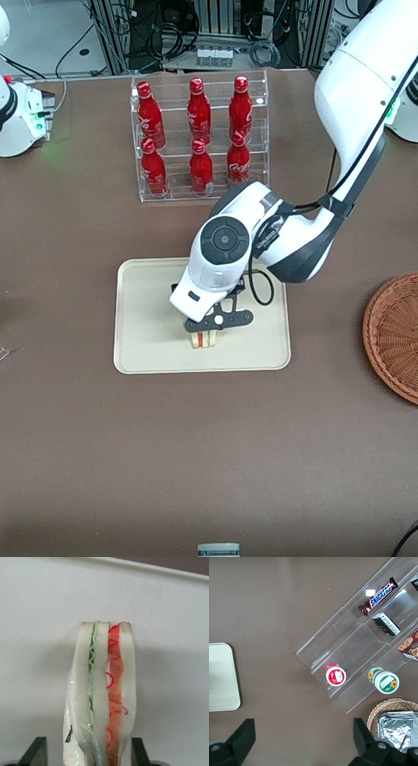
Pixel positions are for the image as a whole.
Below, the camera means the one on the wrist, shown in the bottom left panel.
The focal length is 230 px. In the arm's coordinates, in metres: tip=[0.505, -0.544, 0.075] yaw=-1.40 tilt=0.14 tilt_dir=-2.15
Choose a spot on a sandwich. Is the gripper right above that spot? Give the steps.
Sandwich: at (100, 717)
Spot straight below the gripper: (90, 746)
Offset right in the picture: about 0.008 m
Offset up in the picture: about 0.022 m
Picture right, in the arm's axes = (cos(yaw), sin(yaw)) = (cos(-1.40), sin(-1.40)) = (0.170, -0.985)
Picture up, in the arm's axes = (-sin(yaw), cos(yaw)) = (0.985, 0.170)
Move = offset right * picture right + offset up * picture up = 0.008 * (0.170, -0.985) + 0.022 * (0.985, 0.170) = (0.023, -0.004) m
Target = tip + move = (0.505, -0.544) + (0.023, -0.004) = (0.528, -0.548) m
Length of the move = sqrt(0.023^2 + (-0.004)^2) = 0.023 m
Lined up (within 0.02 m)? 0.023 >= 0.02, so no
